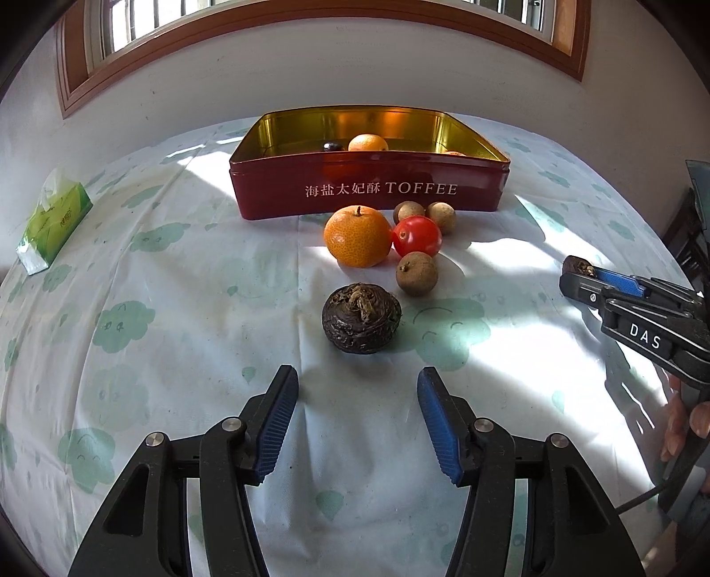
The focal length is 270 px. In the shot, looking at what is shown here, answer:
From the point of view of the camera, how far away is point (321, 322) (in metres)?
0.15

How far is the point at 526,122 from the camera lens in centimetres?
54.7

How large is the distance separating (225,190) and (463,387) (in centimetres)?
26.9

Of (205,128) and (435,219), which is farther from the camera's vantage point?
(205,128)

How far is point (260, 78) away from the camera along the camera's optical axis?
1.438 ft

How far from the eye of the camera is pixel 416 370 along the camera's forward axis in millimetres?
130

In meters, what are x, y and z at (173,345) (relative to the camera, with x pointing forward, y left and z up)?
(0.133, 0.108, -0.027)

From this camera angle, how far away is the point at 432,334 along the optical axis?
0.469ft

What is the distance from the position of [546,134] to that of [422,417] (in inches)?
35.59

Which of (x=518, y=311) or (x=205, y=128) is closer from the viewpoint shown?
(x=518, y=311)

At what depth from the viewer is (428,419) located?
0.10 m

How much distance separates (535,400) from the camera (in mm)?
116

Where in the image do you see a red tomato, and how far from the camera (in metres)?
(417,236), 0.158 metres

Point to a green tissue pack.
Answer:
[53, 222]

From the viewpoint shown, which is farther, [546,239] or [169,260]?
[546,239]

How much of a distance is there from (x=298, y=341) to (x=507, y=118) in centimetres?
80.0

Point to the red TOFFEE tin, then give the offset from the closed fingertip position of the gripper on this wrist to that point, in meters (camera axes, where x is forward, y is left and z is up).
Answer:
(368, 193), offset (0.069, -0.010, 0.117)

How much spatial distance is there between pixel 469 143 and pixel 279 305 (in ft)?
0.88

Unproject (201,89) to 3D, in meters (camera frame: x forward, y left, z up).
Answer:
(0.421, 0.368, 0.500)

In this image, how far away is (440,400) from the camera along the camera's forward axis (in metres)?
0.09
